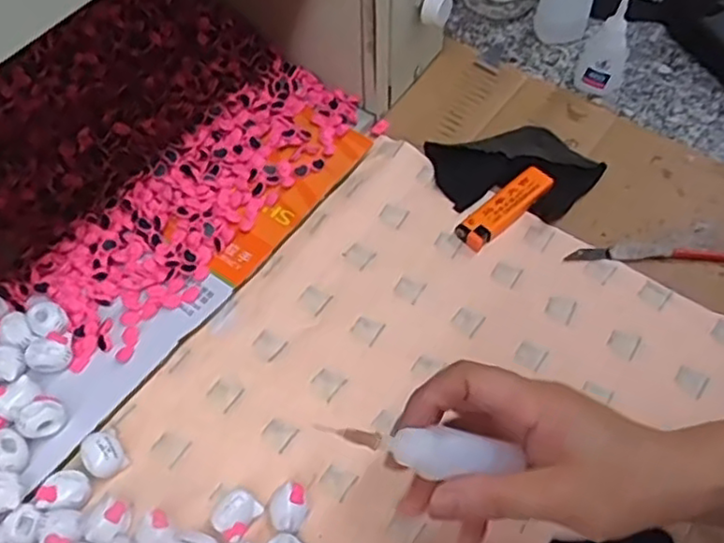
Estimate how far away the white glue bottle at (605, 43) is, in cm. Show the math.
Endpoints: (623, 0), (601, 97)
Real size ~ 7.9 cm
Size in the image = sqrt((623 - 601)**2 + (97 - 0)**2) = 99 px
Focal length ~ 680 px
Distance = focal length * real size / size in the image = 680 * 7.9 / 99 = 54.3 cm
